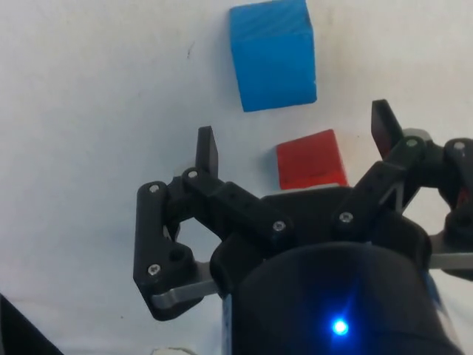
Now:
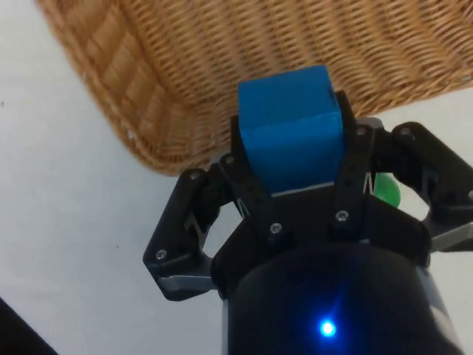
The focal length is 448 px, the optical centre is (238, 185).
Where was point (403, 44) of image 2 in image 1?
out of view
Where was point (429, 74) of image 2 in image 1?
out of view
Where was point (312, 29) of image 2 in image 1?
out of view
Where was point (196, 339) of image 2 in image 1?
[115, 191]
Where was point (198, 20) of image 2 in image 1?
out of view
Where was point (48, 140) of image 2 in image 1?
out of view
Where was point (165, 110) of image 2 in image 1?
out of view
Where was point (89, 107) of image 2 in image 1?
out of view
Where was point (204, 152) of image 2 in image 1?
out of view
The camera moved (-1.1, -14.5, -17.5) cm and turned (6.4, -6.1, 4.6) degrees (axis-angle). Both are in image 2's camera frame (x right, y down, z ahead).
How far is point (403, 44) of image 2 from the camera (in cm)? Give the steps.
Match in image 1: out of view, so can't triangulate
Estimated depth ≈ 32.3 cm
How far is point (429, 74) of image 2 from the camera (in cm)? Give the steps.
Match in image 1: out of view, so can't triangulate
Estimated depth ≈ 30.3 cm
